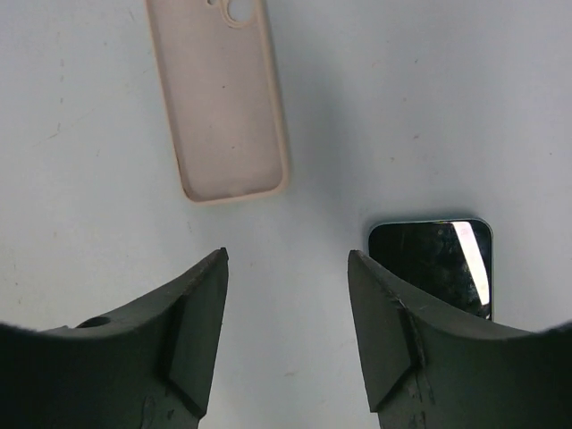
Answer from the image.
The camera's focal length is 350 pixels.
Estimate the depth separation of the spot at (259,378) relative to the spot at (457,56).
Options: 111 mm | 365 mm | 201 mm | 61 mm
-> 61 mm
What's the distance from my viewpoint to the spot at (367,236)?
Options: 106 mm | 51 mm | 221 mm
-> 221 mm
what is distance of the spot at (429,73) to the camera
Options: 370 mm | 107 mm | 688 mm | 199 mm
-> 199 mm
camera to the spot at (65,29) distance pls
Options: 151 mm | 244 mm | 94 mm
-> 244 mm
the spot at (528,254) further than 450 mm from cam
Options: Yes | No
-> No
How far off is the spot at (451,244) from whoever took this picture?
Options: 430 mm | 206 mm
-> 206 mm
